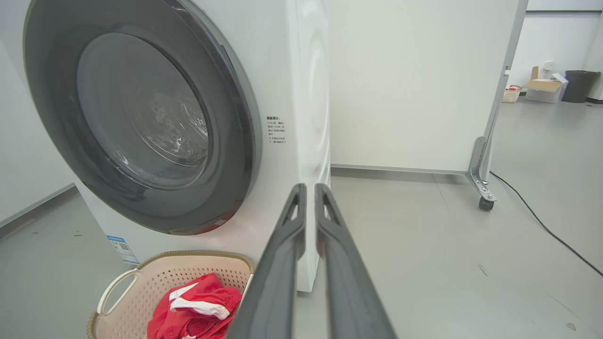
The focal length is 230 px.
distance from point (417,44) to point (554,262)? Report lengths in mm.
754
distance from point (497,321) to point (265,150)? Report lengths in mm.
612
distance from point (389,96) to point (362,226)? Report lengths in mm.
492
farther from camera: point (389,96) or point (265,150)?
point (389,96)
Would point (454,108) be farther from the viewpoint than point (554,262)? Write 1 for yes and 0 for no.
1
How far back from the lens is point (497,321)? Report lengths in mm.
476
